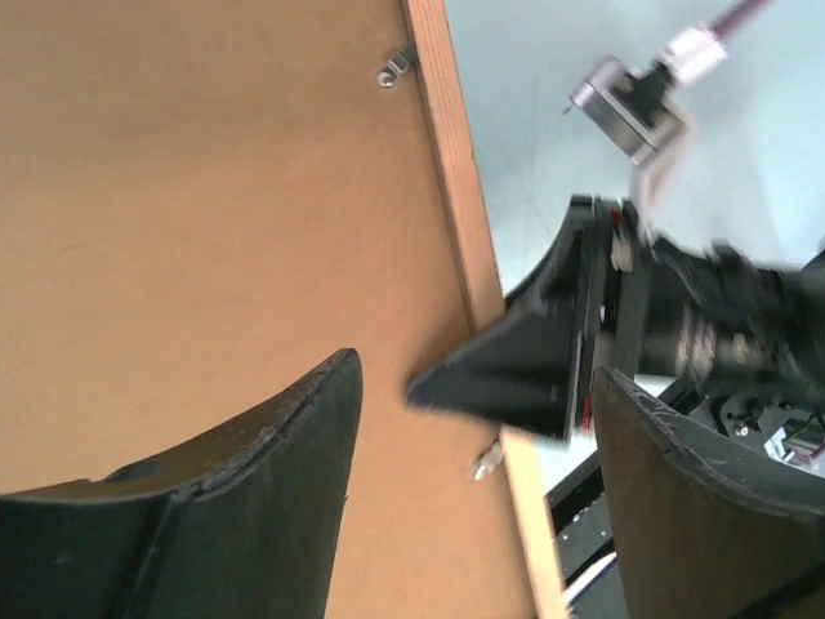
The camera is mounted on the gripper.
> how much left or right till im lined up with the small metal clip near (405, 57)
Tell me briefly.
Best guess: 3.1 cm to the left.
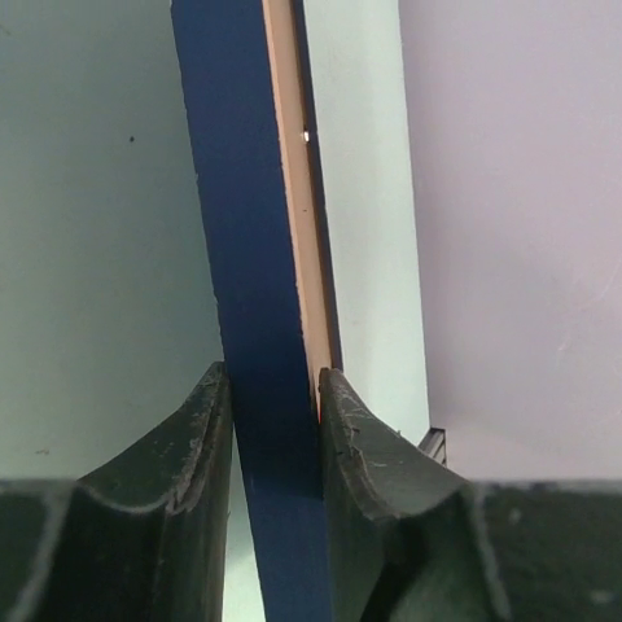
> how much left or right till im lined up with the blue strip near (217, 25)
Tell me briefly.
Best guess: 1.3 cm to the left.
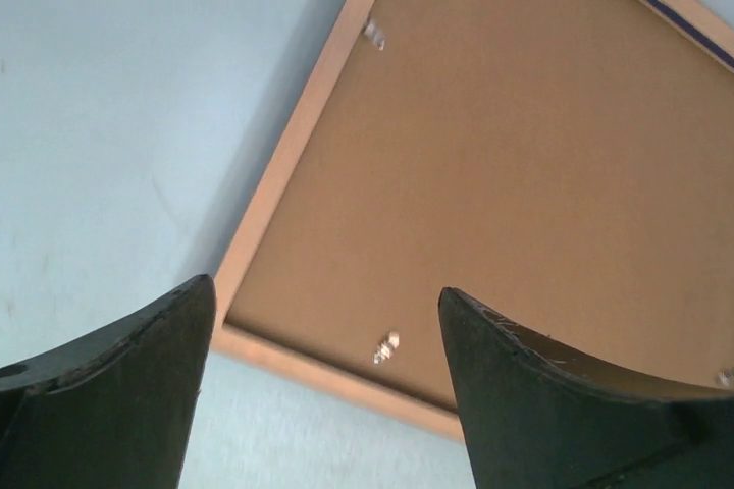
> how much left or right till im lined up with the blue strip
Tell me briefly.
Best guess: 26.9 cm to the right.
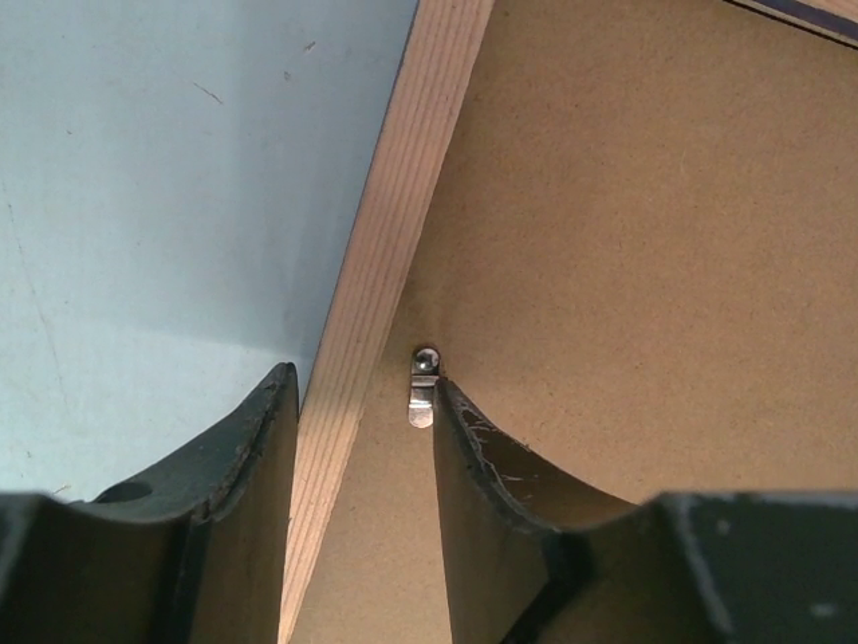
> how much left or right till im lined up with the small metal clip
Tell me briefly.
Best guess: 1.4 cm to the right.
